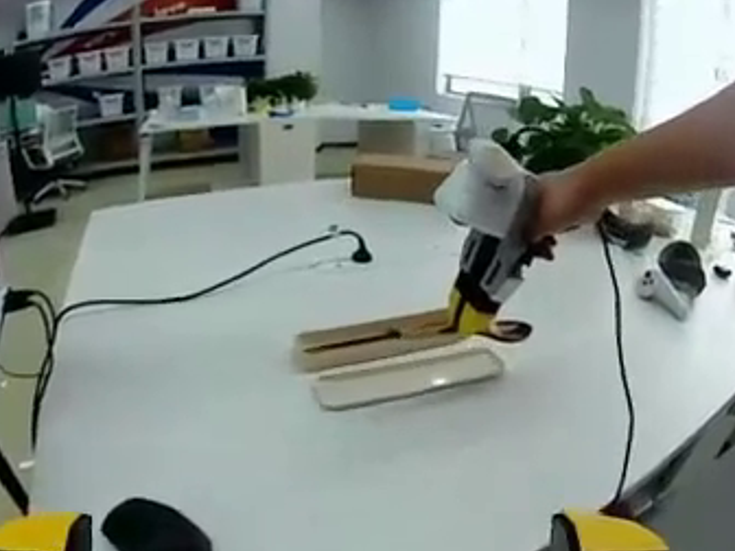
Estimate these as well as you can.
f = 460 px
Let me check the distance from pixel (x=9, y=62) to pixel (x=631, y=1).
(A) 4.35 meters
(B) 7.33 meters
A
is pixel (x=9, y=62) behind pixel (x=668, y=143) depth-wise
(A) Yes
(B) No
A
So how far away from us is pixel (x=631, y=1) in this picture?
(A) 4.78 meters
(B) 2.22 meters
B
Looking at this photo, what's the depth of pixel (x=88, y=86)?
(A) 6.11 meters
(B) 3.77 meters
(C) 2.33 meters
B
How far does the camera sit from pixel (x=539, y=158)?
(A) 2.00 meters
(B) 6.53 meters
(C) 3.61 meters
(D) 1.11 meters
D
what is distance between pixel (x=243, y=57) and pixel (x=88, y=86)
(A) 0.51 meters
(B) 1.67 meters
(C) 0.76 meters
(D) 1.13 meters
B
